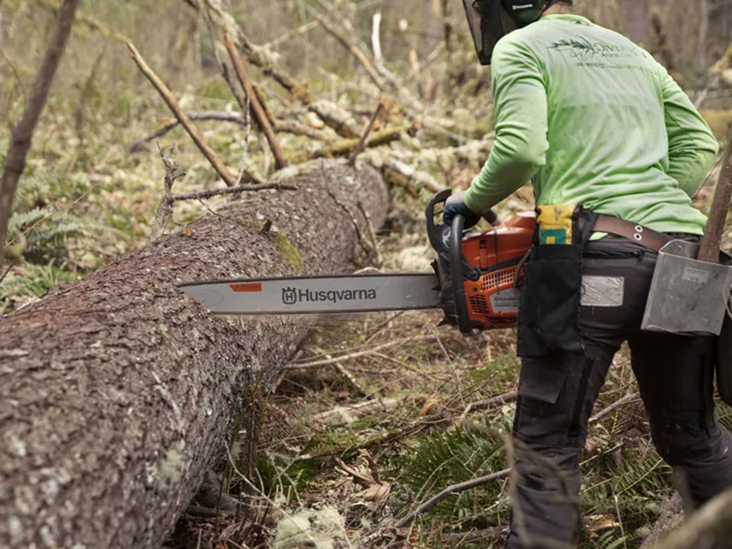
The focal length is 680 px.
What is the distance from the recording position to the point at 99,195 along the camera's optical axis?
19.0 ft

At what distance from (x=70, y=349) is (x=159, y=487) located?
1.40 ft

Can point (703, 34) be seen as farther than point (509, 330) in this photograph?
Yes

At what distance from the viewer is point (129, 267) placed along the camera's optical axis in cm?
253

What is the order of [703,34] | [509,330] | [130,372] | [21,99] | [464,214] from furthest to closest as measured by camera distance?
[703,34] > [21,99] > [509,330] > [464,214] > [130,372]

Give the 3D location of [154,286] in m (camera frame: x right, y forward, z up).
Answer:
(-0.73, 2.36, -0.04)

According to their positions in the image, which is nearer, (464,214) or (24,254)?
(464,214)

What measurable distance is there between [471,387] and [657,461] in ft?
2.72

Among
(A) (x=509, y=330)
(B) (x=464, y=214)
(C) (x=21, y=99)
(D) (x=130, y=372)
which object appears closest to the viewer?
(D) (x=130, y=372)

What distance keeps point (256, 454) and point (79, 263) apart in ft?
8.24

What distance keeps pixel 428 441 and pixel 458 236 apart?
87cm

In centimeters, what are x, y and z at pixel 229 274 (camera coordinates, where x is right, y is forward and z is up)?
(-55, 276, 0)

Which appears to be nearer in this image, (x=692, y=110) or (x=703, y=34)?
(x=692, y=110)

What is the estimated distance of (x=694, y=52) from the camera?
50.2 feet

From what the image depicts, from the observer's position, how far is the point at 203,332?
7.61 ft

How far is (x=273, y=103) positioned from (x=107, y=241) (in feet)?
15.3

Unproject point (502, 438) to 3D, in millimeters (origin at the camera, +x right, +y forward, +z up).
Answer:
(258, 1285, -310)

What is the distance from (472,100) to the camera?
7574 mm

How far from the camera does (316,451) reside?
8.79 feet

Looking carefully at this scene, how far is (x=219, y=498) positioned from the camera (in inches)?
81.7

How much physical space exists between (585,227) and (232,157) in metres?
5.65

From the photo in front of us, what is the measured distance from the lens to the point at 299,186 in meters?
3.30

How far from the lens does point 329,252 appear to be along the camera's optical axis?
400cm
